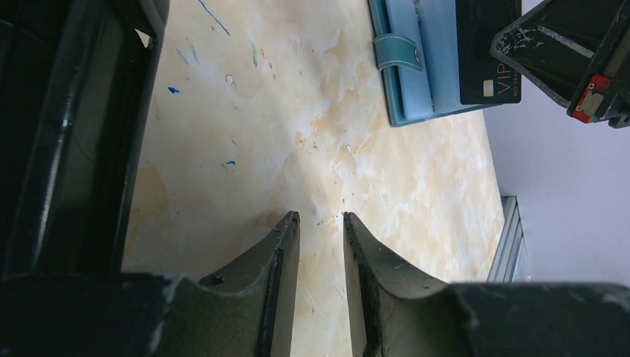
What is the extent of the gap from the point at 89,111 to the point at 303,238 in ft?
0.371

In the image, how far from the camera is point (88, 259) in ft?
0.208

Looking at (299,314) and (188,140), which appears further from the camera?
(299,314)

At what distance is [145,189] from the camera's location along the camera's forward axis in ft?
0.349

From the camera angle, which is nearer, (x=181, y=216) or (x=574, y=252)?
(x=181, y=216)

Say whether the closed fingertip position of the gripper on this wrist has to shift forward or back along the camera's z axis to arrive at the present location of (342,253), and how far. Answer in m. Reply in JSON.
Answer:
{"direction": "forward", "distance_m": 0.033}

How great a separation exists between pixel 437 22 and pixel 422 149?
0.322 ft

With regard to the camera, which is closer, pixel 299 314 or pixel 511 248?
pixel 299 314

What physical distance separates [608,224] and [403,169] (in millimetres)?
445

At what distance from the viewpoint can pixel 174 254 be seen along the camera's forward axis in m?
0.112

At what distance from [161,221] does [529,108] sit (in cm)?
51.6

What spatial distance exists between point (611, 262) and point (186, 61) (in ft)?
2.167

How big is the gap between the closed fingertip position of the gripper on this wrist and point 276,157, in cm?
3.6

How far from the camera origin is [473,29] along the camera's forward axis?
0.720 ft

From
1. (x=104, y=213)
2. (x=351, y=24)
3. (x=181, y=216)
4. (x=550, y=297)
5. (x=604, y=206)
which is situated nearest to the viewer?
(x=550, y=297)

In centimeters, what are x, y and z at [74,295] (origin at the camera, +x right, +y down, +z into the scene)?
(-2.5, 1.2, 3.2)

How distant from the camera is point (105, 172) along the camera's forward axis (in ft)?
0.218

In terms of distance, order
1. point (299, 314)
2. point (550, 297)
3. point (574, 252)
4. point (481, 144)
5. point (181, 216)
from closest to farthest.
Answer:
1. point (550, 297)
2. point (181, 216)
3. point (299, 314)
4. point (481, 144)
5. point (574, 252)

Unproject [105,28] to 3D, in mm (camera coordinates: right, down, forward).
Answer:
(-42, -29, 62)

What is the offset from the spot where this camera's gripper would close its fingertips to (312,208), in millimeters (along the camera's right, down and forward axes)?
(-4, -4, 17)

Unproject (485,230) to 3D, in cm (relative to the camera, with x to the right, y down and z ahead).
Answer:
(20.8, 6.6, 40.1)

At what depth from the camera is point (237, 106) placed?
0.447 feet

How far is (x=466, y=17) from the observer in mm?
221

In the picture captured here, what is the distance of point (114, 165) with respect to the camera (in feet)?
0.227

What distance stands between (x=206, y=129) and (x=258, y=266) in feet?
0.213

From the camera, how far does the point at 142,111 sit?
7.5 cm

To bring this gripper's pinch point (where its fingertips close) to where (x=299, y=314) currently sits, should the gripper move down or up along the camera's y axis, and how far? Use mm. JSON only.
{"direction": "down", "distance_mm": 46}
